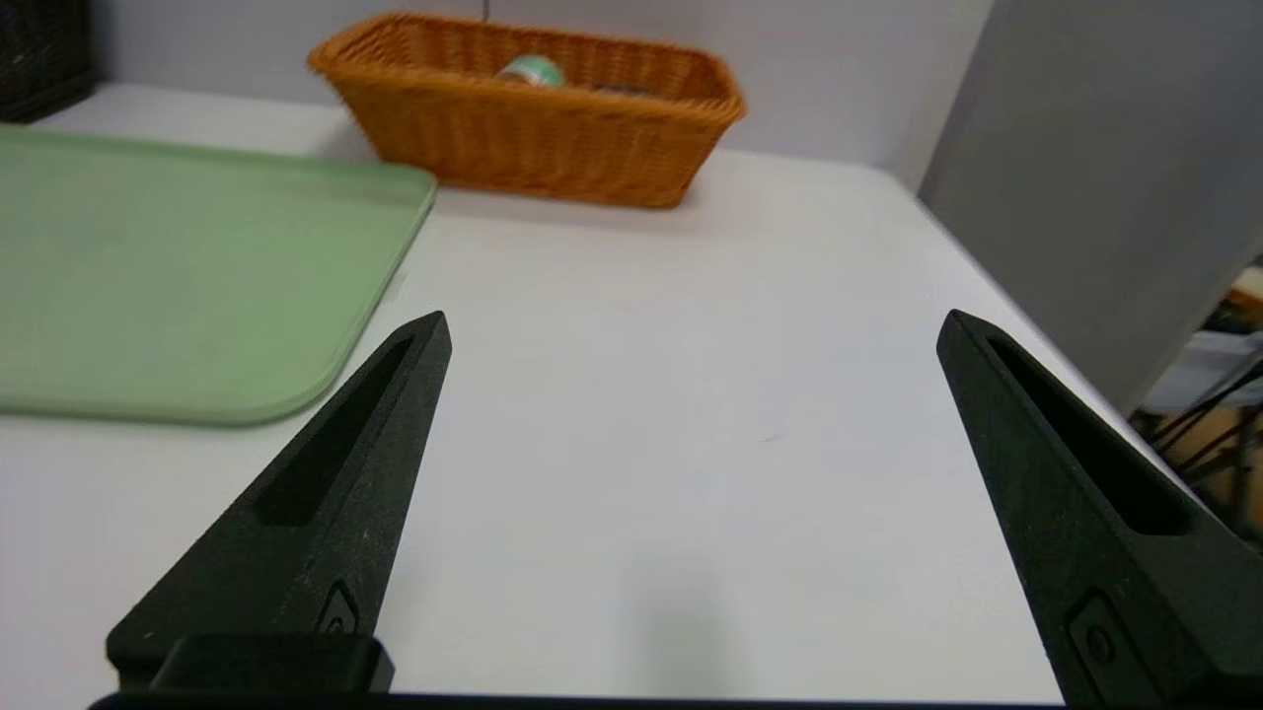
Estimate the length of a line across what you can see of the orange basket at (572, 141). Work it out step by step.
True size ≈ 25.3 cm
Opposite edges: (334, 87), (721, 134)
Apparent size = sqrt((721 - 334)^2 + (134 - 87)^2) = 390 px
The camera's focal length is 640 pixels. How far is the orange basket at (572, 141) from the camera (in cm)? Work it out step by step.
Distance = focal length * true size / apparent size = 640 * 25.3 / 390 = 41.5 cm
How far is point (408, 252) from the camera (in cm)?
38.3
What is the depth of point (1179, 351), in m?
0.715
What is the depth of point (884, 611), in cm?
22.8
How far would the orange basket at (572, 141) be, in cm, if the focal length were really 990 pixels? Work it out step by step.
Distance = focal length * true size / apparent size = 990 * 25.3 / 390 = 64.2 cm
